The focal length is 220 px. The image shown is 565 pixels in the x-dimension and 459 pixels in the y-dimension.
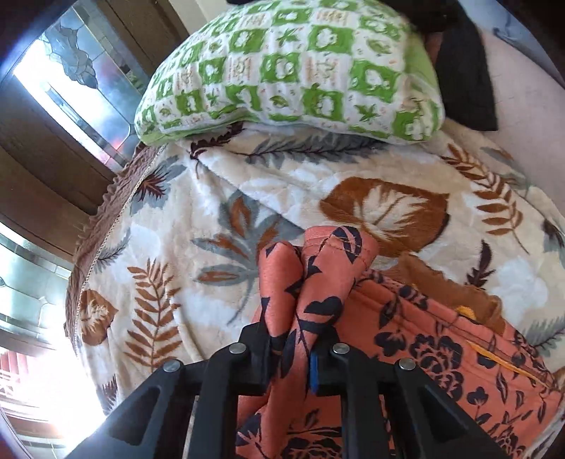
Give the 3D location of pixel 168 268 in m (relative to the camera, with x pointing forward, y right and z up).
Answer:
(0.251, -0.153, -0.025)

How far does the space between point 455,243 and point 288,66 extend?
0.802 feet

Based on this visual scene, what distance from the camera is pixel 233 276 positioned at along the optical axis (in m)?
0.228

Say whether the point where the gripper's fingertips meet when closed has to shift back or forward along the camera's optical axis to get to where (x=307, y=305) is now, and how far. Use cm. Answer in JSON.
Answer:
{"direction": "back", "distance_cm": 3.3}

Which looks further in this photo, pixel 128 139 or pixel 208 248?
pixel 128 139

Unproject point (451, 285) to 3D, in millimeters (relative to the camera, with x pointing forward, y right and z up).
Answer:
(161, 157, -35)

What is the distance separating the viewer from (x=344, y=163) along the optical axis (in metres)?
0.237

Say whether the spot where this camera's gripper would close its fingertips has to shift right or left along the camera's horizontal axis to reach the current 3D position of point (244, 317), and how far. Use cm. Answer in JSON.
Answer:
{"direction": "left", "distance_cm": 4.4}

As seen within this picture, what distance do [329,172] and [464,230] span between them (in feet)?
0.524

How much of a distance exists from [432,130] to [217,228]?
271 mm

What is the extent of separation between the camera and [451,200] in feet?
0.621

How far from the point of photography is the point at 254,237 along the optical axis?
239 mm

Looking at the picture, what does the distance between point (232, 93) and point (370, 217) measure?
0.212m

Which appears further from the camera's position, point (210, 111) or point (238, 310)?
point (210, 111)

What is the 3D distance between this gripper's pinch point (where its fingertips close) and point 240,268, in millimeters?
113

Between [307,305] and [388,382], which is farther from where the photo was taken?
[307,305]

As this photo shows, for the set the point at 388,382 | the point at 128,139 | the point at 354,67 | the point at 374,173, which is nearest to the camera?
the point at 388,382

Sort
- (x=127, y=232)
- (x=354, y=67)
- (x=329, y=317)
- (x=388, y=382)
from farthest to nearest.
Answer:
(x=127, y=232) > (x=354, y=67) > (x=329, y=317) > (x=388, y=382)

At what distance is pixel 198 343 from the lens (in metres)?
0.207

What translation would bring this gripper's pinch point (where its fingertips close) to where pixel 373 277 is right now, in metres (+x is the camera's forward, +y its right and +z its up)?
(0.040, 0.070, 0.013)

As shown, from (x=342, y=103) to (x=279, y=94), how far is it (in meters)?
0.068

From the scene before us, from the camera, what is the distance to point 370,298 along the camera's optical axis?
16.5 centimetres

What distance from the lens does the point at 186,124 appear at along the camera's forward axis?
0.261m

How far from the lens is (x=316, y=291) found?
3.90 inches

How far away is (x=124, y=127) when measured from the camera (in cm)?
54.8

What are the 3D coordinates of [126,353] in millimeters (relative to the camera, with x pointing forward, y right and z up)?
(214, -222, -145)

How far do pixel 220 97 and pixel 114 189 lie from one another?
372mm
